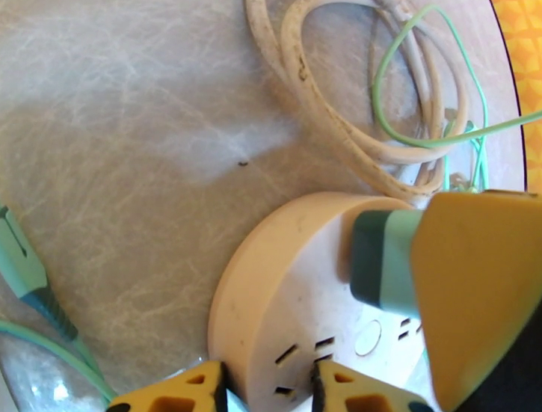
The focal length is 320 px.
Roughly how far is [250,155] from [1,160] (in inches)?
3.18

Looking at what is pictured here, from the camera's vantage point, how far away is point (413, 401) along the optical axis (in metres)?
0.060

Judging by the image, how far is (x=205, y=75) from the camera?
9.3 centimetres

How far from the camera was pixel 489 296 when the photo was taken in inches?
1.20

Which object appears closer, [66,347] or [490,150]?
[66,347]

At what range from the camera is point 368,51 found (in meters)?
0.133

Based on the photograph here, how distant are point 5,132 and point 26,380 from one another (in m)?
0.078

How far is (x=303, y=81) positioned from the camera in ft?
0.321

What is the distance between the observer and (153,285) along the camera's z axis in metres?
0.089

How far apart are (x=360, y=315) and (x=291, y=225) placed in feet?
0.125

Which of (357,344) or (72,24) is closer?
(72,24)

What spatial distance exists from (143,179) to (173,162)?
11 mm

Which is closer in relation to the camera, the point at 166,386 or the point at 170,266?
the point at 166,386

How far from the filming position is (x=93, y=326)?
7.9 centimetres

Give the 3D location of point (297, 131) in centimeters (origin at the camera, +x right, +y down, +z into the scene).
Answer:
(1.0, -2.7, 11.4)

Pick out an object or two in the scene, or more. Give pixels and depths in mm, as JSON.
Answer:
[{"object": "round socket", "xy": [291, 288], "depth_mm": 81}]

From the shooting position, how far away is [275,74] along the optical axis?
10.7cm

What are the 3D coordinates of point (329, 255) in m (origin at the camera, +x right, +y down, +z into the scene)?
(0.016, 0.014, 0.086)
